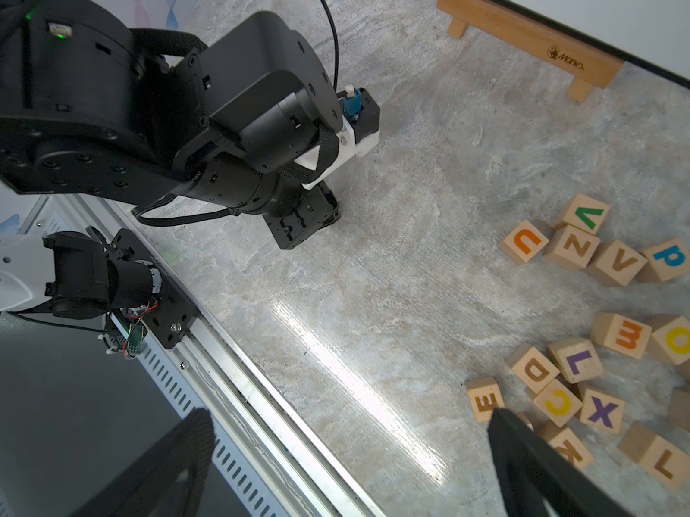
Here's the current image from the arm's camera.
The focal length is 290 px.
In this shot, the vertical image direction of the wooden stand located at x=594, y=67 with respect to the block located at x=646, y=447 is up.
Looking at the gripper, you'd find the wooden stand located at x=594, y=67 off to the right in this shot.
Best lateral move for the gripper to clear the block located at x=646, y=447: left.
